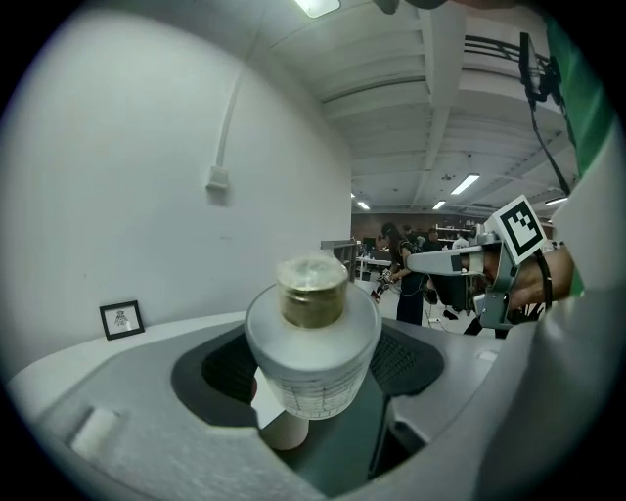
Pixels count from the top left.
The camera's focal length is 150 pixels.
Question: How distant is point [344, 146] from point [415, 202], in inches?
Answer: 155.2 inches.

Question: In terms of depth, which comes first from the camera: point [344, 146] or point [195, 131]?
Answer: Point [195, 131].

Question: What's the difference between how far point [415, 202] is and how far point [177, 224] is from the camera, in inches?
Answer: 157.4 inches.

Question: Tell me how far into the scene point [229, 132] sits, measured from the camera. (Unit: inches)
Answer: 22.2 inches.

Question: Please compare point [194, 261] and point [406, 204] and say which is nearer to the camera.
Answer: Point [194, 261].

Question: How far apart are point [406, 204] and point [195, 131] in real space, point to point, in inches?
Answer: 222.7 inches.

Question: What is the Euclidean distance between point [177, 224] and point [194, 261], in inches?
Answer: 6.5 inches.

